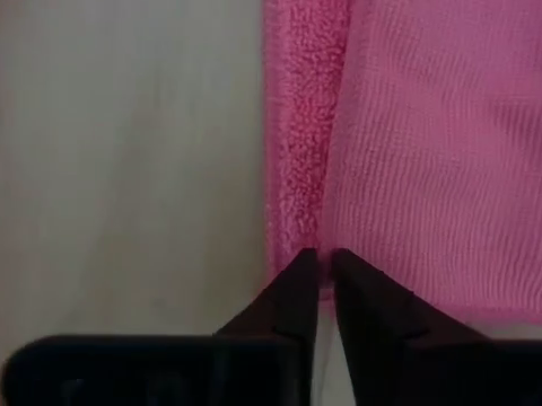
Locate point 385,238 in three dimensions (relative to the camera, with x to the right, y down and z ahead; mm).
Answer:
(33, 10, 103)

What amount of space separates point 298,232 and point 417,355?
0.056 m

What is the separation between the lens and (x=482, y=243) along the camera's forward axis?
10.6cm

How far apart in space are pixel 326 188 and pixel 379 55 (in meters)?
0.041

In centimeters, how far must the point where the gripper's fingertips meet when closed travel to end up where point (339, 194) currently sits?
2.3

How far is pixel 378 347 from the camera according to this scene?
0.065 m

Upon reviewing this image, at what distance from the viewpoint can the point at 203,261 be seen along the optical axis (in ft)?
0.354

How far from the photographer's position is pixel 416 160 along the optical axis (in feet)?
0.338

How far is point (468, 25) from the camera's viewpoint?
10.5 centimetres

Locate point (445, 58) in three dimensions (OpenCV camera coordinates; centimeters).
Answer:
(5.2, -4.3, 10.5)

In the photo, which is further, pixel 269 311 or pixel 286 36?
pixel 286 36

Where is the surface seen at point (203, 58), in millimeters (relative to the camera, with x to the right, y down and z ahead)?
(-19, -42, 107)

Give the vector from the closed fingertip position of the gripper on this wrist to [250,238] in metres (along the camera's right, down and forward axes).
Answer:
(-0.024, -0.010, 0.001)

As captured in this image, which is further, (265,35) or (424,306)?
(265,35)

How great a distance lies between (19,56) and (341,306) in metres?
0.108

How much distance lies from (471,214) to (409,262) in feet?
0.080

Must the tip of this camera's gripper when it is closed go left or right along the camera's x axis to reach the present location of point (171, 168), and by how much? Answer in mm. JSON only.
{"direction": "left", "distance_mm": 46}

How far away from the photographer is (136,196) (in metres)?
0.106

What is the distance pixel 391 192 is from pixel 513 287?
4.9cm

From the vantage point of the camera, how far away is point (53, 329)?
104 mm

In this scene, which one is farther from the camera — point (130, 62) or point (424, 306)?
point (130, 62)

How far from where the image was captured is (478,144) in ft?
0.348

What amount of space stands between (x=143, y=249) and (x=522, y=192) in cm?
11.4

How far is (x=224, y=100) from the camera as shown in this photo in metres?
0.108
